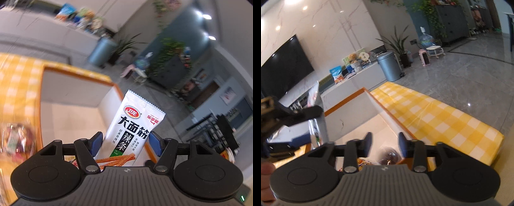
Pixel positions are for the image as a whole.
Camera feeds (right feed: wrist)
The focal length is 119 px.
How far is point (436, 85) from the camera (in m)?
1.101
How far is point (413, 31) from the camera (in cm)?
184.6
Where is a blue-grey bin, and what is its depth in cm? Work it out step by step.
Pixel: (390, 66)
Opposite edges: (383, 53), (397, 80)
Size in the image = √((397 - 383)² + (80 - 53)²) = 30 px
Actual size ≈ 40.4 cm
Depth = focal length · actual size / size in the image = 119 · 40.4 / 30 = 160.3 cm
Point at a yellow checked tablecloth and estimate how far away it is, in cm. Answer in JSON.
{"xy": [443, 119], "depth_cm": 27.8}
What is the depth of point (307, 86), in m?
1.509
